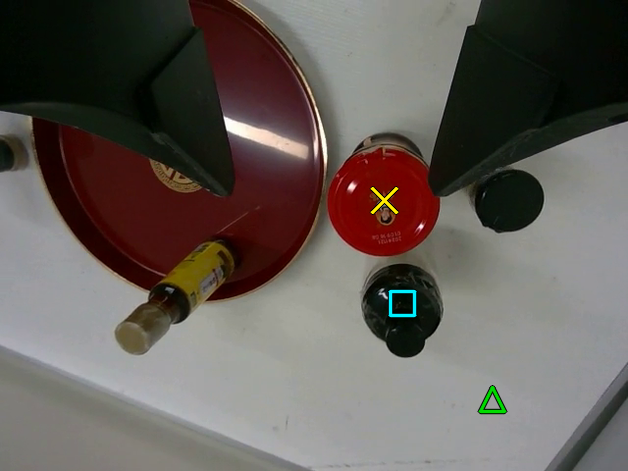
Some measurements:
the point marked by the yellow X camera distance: 221 mm
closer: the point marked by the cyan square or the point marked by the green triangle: the point marked by the cyan square
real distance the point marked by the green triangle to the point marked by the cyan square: 237 mm
